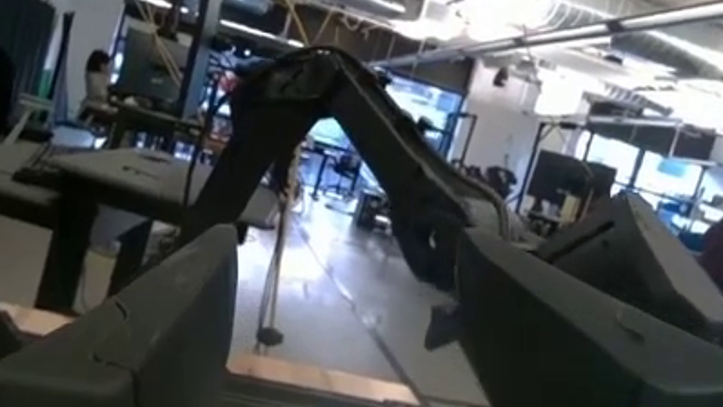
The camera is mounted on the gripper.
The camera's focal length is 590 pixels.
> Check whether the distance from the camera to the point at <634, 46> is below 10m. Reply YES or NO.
YES.
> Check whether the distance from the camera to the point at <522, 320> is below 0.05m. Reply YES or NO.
NO.
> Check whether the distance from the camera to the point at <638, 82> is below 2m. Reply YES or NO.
NO.
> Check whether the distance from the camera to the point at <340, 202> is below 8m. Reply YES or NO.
YES.
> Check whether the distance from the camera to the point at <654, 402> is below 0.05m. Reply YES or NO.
NO.
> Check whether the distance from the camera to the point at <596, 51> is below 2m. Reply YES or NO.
NO.
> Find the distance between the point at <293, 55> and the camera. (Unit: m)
0.52m.
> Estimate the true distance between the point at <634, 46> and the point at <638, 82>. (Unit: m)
0.61m.
